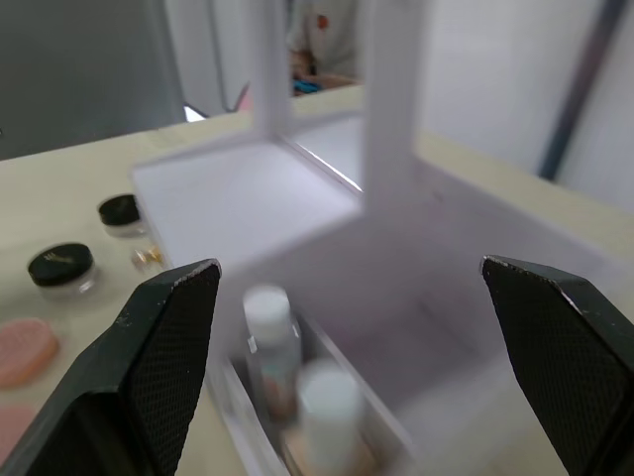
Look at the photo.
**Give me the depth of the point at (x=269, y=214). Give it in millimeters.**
The point at (x=269, y=214) sits about 241 millimeters away.

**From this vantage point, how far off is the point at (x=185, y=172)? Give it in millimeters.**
Maybe 296 millimeters.

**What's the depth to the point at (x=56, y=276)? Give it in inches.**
Roughly 13.4 inches from the viewpoint.

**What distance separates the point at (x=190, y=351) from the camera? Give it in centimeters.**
Close to 7.8 centimeters.

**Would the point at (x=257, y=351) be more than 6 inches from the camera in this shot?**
yes

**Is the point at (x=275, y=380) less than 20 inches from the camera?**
yes

